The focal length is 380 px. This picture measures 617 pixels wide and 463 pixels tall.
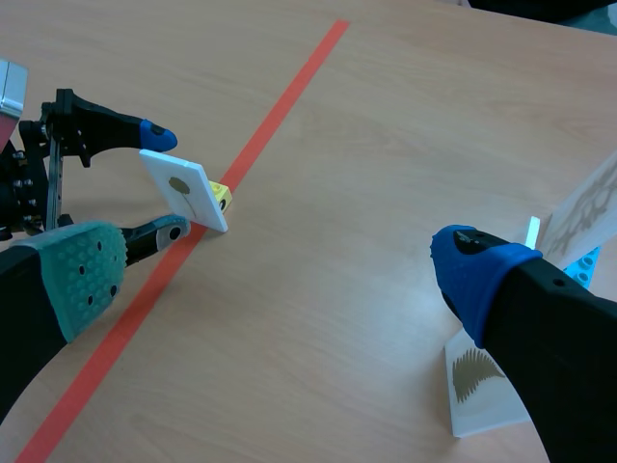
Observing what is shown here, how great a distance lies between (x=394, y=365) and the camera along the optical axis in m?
0.296

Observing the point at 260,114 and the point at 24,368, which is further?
the point at 260,114

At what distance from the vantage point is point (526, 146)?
400 mm

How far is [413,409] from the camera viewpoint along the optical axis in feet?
0.917

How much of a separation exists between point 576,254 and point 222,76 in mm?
421

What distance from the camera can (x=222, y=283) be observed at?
1.096 feet

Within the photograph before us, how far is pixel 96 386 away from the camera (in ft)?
0.963

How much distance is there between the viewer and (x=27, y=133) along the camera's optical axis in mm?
262

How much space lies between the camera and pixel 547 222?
35.4 cm

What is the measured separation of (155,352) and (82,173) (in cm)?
22.3

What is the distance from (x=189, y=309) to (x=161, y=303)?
0.026 metres

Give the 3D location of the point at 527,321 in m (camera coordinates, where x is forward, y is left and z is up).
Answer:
(0.078, -0.044, -0.019)

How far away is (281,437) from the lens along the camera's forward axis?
10.76 inches

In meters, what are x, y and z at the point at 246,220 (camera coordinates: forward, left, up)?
(0.365, 0.066, 0.009)

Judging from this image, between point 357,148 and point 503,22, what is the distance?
0.995ft

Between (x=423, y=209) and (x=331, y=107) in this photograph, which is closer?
(x=423, y=209)

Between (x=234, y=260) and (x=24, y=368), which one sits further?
(x=234, y=260)
